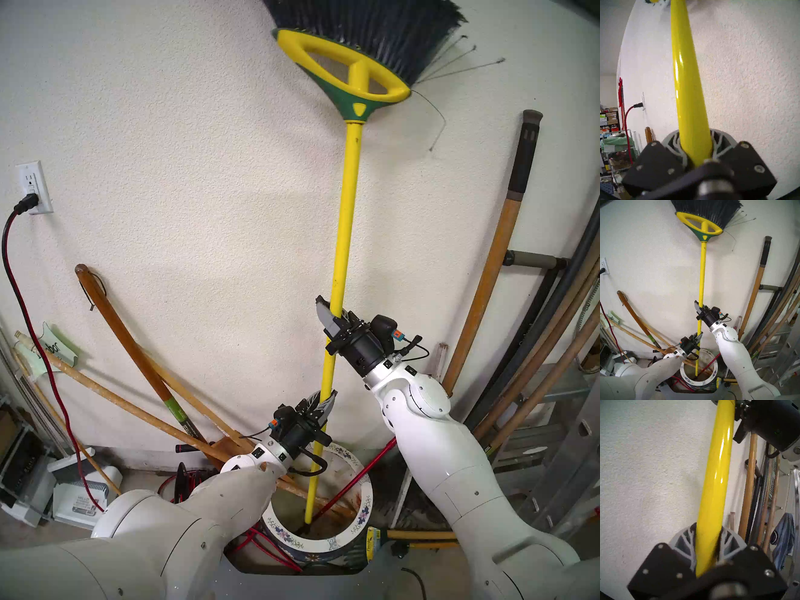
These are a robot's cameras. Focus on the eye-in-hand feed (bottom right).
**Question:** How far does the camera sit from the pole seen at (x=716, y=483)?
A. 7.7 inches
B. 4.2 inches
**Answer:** B. 4.2 inches

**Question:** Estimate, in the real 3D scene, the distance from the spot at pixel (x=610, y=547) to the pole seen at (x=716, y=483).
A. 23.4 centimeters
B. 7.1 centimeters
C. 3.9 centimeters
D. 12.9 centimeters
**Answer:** A. 23.4 centimeters

